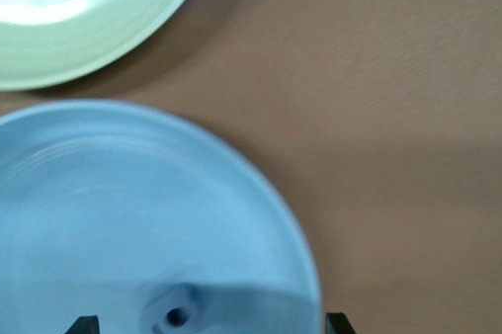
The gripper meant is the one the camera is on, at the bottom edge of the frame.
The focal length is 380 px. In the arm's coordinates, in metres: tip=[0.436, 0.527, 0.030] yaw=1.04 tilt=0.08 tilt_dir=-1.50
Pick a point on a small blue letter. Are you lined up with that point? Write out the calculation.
Small blue letter: at (170, 313)
Going straight down, the gripper lands at: (219, 296)
Gap right in the picture ≈ -0.023 m
Gap up in the picture ≈ -0.008 m
Picture right, in the arm's axes = (cos(yaw), sin(yaw)) = (cos(1.04), sin(1.04)) = (0.506, 0.862)
Picture up, in the arm's axes = (-sin(yaw), cos(yaw)) = (-0.862, 0.506)
Move = gap right * picture right + gap up * picture up = -0.023 * (0.506, 0.862) + (-0.008) * (-0.862, 0.506) = (-0.005, -0.024) m
Target = tip + move = (0.436, 0.527) + (-0.005, -0.024) = (0.431, 0.503) m
Length of the move = sqrt((-0.005)^2 + (-0.024)^2) = 0.025 m
Lined up (within 0.02 m)? 0.025 >= 0.02, so no
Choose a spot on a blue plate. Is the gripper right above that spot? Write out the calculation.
Blue plate: at (41, 209)
Going straight down, the gripper lands at: (219, 296)
Gap right in the picture ≈ -0.087 m
Gap up in the picture ≈ 0.043 m
Picture right, in the arm's axes = (cos(yaw), sin(yaw)) = (cos(1.04), sin(1.04)) = (0.506, 0.862)
Picture up, in the arm's axes = (-sin(yaw), cos(yaw)) = (-0.862, 0.506)
Move = gap right * picture right + gap up * picture up = -0.087 * (0.506, 0.862) + 0.043 * (-0.862, 0.506) = (-0.081, -0.053) m
Target = tip + move = (0.436, 0.527) + (-0.081, -0.053) = (0.355, 0.474) m
Length of the move = sqrt((-0.081)^2 + (-0.053)^2) = 0.097 m
Lined up (within 0.02 m)? 0.097 >= 0.02, so no
